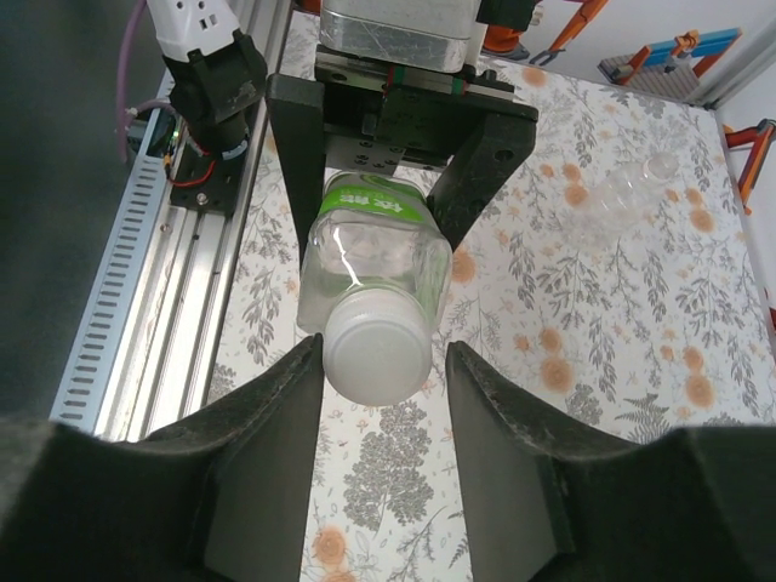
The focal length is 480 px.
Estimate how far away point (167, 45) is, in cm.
41.6
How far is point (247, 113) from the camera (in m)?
0.592
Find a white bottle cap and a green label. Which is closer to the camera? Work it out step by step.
White bottle cap: pixel (378, 332), depth ≈ 13.8 cm
Green label: pixel (346, 197), depth ≈ 19.4 cm
Comparison: 13.8 < 19.4
Closer to the camera: white bottle cap
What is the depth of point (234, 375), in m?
0.482
